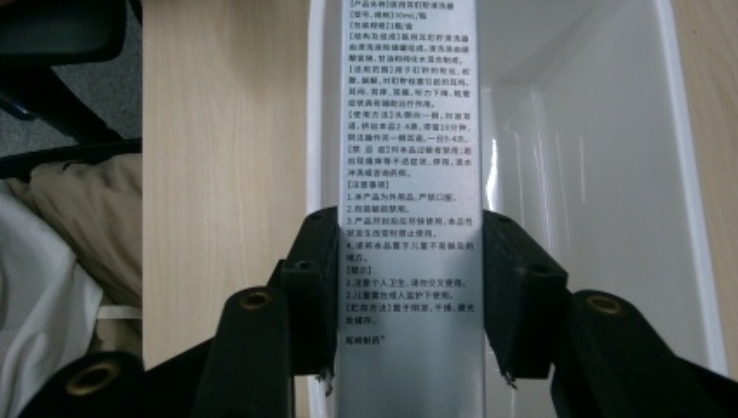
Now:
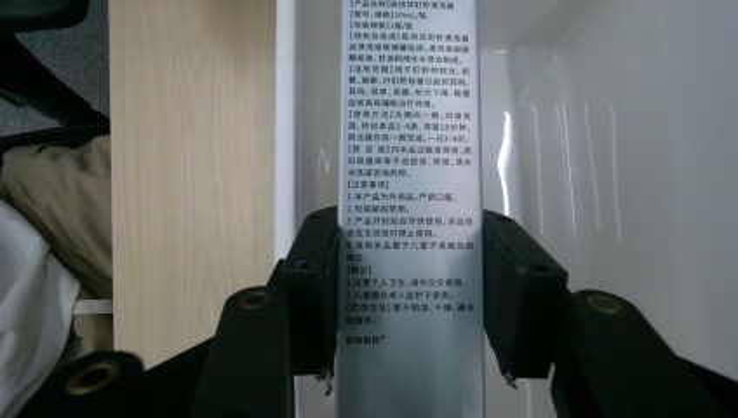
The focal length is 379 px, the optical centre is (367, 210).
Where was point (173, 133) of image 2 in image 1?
[198, 156]
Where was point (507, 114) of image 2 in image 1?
[494, 140]
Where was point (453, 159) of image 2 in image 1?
moved
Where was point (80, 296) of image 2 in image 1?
[103, 303]
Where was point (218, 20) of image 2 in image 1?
[240, 57]
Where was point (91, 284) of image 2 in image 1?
[112, 292]
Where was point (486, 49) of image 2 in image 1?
hidden
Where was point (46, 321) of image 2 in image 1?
[72, 325]
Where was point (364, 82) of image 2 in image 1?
moved
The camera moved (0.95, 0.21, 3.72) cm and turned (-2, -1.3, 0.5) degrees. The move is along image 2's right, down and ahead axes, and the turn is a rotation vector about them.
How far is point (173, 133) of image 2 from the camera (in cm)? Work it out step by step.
In image 1: (198, 156)
Lens distortion: small
With the camera's turn undone = (198, 156) rotated by (2, 1.3, -0.5) degrees = (207, 144)
Parallax in x = 207 - 173 = 34 px
Pixels from centre = 207 - 367 = -160 px
Depth = (focal length * move right - pixels from centre * move ahead) / parallax = (379 * 0.95 - (-160) * 3.72) / 34 = (360.05 - (-595.2)) / 34 = 955.25 / 34 = 28.1 cm
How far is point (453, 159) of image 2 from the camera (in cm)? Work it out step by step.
In image 1: it moved, so can't triangulate
Depth by eye ~ 9.5 cm
